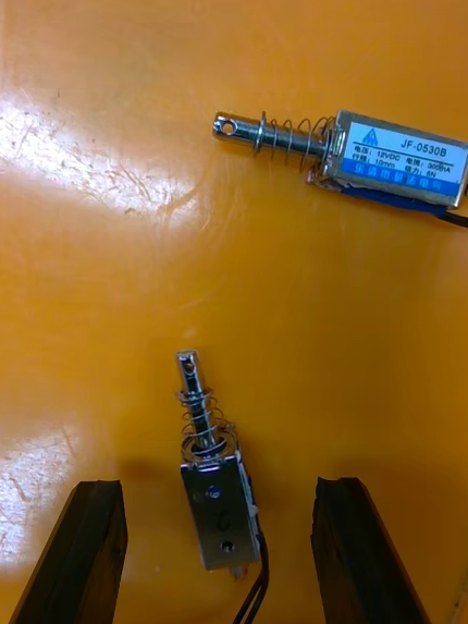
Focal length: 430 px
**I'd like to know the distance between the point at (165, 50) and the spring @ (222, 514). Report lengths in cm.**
10.8

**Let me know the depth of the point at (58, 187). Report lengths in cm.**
9.8

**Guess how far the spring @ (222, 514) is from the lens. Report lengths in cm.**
10.2

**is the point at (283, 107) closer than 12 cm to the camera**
Yes

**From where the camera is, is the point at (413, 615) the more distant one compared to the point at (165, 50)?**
No

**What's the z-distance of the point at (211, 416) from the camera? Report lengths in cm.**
10.7

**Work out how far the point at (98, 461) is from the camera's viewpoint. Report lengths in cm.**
11.4

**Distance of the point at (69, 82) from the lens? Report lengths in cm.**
9.3

